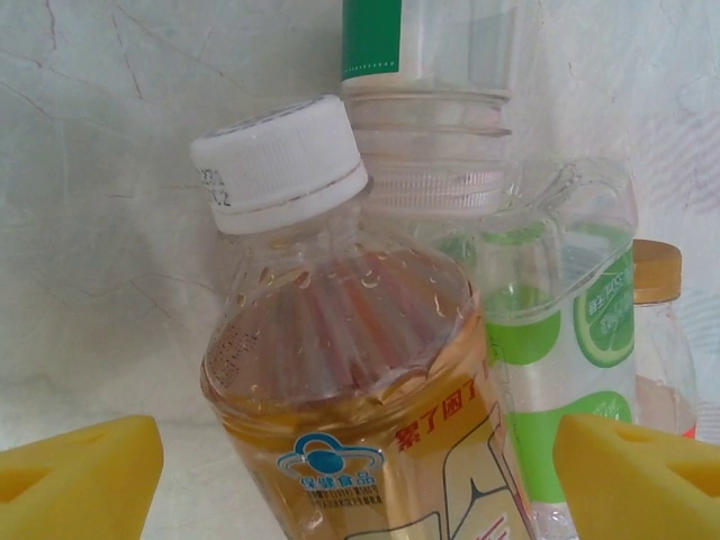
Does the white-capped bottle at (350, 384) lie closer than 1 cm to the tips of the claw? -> nope
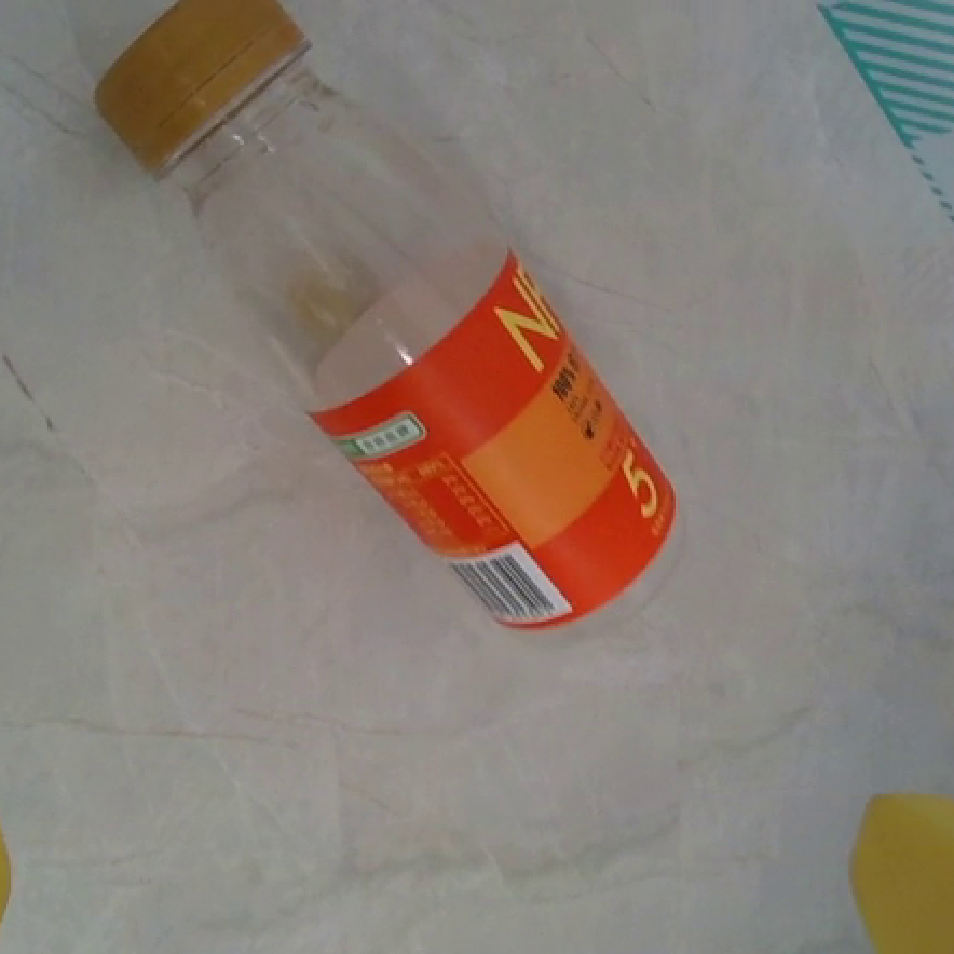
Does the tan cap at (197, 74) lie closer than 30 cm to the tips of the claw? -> yep
